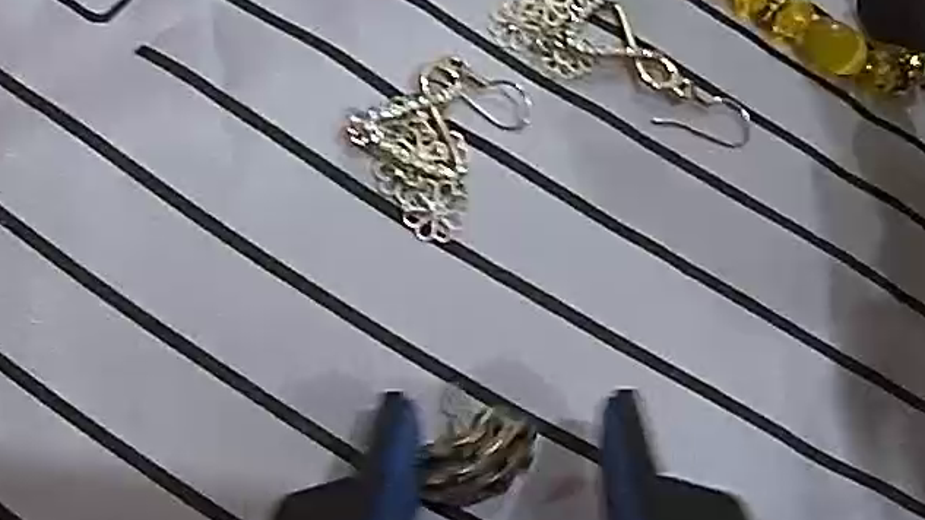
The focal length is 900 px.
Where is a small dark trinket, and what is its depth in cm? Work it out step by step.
Pixel: (485, 452)
Opposite edges: (464, 506), (495, 406)
Apparent size = √((495 − 464)² + (506 − 406)²) = 105 px
Real size ≈ 1.6 cm
Depth = focal length × real size ÷ apparent size = 900 × 1.6 ÷ 105 = 13.7 cm
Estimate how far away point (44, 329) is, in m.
0.121
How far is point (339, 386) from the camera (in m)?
0.130
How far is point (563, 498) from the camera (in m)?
0.130
